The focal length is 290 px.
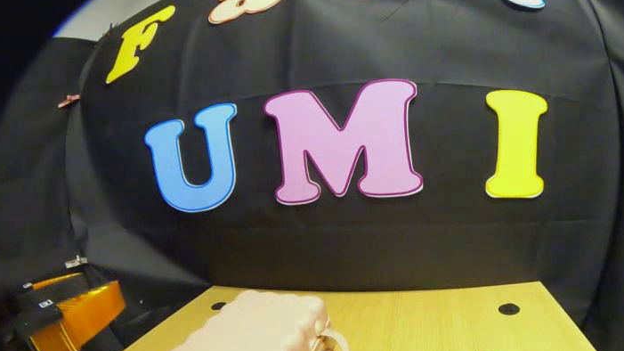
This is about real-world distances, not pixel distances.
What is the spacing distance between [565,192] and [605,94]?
0.385m

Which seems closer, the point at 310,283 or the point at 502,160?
the point at 502,160

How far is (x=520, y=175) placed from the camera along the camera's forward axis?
560 mm

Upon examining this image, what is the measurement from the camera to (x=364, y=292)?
74.6cm

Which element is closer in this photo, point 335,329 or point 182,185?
point 335,329

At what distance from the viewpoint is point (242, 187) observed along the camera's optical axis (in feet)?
2.393

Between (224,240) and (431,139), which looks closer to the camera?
(431,139)

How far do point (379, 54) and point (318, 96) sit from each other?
0.590 ft

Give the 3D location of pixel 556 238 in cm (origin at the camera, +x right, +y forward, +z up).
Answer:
(65.3, 54.2, -16.2)

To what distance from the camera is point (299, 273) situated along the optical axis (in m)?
0.770

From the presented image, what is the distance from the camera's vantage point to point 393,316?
1.940 feet

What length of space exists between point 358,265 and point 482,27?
0.799 metres

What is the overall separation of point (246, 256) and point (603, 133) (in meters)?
1.116

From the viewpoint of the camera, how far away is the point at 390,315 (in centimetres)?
59.8

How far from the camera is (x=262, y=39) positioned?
668mm

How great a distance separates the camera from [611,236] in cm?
47.1

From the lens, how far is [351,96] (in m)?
0.630

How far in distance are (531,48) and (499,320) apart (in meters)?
0.801

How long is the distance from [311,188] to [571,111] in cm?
72.0

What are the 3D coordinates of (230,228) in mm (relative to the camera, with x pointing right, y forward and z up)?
(-235, 768, -154)

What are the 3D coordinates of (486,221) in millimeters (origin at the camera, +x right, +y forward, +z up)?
(426, 596, -116)
